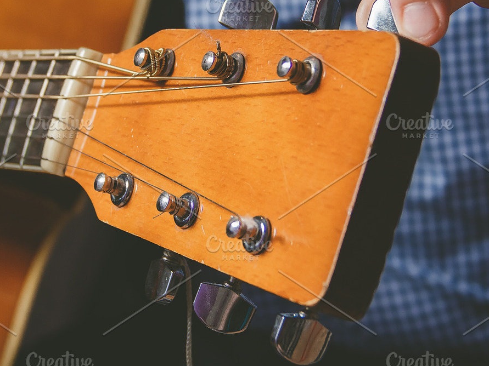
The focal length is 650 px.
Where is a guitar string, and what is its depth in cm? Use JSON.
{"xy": [155, 170], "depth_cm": 23.7}
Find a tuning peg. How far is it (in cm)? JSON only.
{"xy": [223, 307], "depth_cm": 20.6}
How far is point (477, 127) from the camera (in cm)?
32.3
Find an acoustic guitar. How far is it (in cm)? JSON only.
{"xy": [134, 166], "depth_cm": 24.4}
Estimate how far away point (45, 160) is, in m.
0.274
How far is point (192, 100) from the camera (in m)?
0.231
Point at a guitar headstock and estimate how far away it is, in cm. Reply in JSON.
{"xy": [260, 152], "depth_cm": 20.9}
